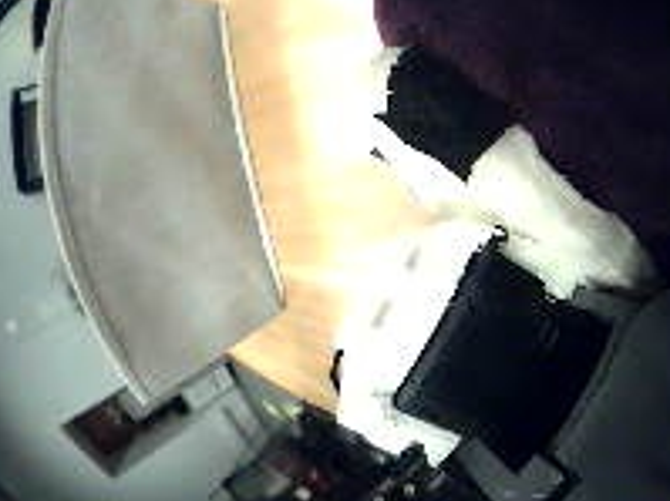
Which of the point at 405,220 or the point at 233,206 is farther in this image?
the point at 233,206

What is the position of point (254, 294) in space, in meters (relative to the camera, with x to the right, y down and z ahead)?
(-0.073, 0.040, 0.227)

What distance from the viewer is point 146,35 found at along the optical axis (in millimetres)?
120

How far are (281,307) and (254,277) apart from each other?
0.153 ft

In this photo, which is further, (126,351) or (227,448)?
(227,448)

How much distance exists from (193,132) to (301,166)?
0.089 metres

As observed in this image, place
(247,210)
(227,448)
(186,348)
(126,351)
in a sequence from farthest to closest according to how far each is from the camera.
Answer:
1. (227,448)
2. (247,210)
3. (186,348)
4. (126,351)

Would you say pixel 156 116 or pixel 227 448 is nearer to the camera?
pixel 156 116

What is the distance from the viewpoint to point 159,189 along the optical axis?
15.5 cm

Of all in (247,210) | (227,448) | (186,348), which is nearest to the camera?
(186,348)

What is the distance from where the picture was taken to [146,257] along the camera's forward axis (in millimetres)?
151

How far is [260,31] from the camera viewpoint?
0.154 m

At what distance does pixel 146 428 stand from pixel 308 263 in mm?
3705

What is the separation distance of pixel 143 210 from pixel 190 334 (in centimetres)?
9.9

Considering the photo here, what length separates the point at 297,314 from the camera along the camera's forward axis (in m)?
0.257

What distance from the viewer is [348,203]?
170 millimetres

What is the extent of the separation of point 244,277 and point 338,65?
0.180 metres

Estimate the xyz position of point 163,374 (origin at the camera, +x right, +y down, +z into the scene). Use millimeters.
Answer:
(-129, 96, 161)

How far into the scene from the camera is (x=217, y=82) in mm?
177

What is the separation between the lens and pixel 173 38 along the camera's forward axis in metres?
0.137

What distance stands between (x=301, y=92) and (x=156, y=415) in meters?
3.812

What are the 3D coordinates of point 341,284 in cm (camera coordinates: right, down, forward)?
(0.5, 2.7, 20.3)

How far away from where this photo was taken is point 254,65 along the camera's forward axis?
17.1 cm
